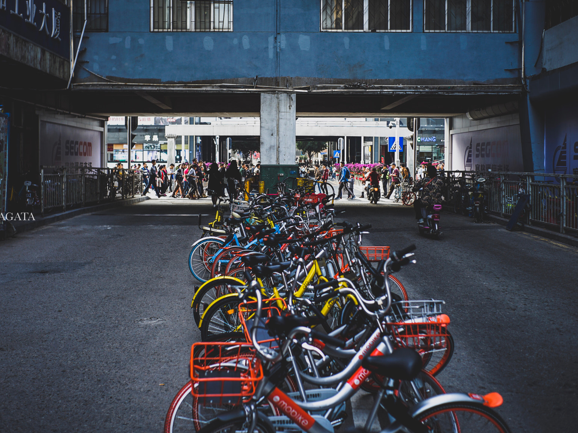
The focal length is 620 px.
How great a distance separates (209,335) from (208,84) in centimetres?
1687

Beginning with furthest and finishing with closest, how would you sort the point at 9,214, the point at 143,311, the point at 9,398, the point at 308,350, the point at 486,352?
the point at 9,214 > the point at 143,311 > the point at 486,352 > the point at 9,398 > the point at 308,350

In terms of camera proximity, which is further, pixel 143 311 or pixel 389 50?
pixel 389 50

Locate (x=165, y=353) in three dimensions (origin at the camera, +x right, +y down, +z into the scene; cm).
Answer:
(-113, 124, 562)

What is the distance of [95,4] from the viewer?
2076 cm

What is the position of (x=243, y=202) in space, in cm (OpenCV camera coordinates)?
(-84, -27, 1151)

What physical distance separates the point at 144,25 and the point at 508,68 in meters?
12.3

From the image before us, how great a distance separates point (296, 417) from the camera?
9.61 feet

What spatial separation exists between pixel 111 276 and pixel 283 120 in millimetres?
12904

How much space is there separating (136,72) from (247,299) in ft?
58.3

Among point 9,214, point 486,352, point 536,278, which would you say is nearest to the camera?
point 486,352

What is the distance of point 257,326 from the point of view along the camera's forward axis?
3.21 metres

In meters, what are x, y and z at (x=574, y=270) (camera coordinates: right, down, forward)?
(4.48, 0.85, 9.84)

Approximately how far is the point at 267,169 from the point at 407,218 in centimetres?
521

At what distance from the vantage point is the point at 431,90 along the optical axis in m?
20.9

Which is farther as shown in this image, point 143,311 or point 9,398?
point 143,311

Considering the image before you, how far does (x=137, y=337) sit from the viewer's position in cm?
615

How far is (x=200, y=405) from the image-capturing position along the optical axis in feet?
11.2

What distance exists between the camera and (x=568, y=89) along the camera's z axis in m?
18.2

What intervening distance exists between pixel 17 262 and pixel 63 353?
568cm

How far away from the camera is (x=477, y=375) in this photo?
5035 mm

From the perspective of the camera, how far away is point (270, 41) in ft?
68.9

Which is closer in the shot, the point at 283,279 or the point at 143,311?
the point at 283,279
